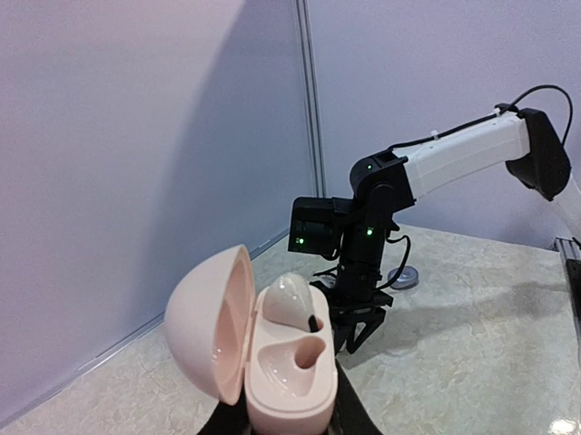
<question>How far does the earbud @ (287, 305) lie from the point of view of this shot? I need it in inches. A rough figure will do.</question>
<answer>Close to 3in.</answer>
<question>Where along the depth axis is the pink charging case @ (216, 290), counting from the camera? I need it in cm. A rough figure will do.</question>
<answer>I'd estimate 7cm.</answer>
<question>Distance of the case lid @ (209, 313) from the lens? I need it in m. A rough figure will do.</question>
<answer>Maybe 0.06m.</answer>
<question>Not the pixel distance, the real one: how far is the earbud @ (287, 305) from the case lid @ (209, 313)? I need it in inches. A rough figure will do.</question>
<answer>Roughly 1in in a straight line.</answer>
